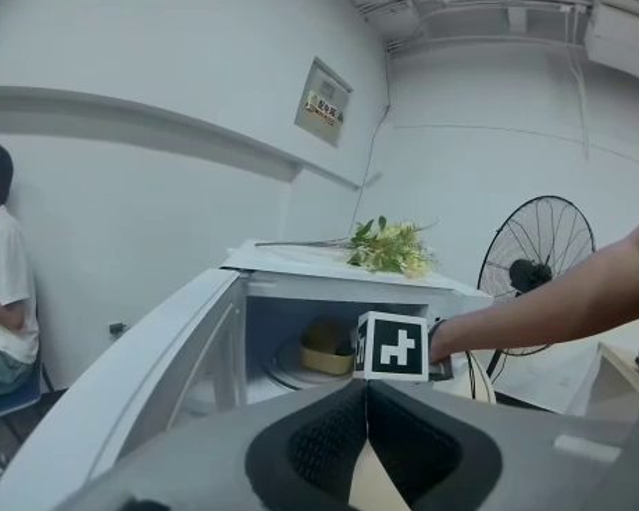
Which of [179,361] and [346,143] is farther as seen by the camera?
[346,143]

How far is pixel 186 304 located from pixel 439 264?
5.604 feet

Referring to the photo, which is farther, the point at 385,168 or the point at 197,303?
the point at 385,168

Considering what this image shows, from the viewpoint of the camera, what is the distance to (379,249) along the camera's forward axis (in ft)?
1.235

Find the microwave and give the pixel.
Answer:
(339, 267)

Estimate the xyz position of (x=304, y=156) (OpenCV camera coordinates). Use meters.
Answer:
(-0.119, -0.702, 1.460)

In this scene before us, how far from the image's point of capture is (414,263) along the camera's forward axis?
1.124ft

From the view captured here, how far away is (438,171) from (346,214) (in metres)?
0.912

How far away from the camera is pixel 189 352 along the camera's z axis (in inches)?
3.99

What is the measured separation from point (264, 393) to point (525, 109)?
7.651 feet

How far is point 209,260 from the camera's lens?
4.269ft

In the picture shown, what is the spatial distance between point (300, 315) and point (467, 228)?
1.470 m

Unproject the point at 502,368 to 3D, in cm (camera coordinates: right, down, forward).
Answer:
(135.1, 85.2, 106.6)

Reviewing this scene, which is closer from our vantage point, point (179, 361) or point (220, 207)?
point (179, 361)

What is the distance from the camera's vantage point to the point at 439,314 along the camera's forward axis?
0.323 m

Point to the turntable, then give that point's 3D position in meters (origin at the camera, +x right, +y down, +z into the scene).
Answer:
(286, 370), at (-0.069, 0.216, 0.373)

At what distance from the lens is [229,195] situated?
4.290ft

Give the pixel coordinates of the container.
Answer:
[328, 347]

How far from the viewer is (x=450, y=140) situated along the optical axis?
1468 mm

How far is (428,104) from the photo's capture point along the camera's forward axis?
5.255 feet
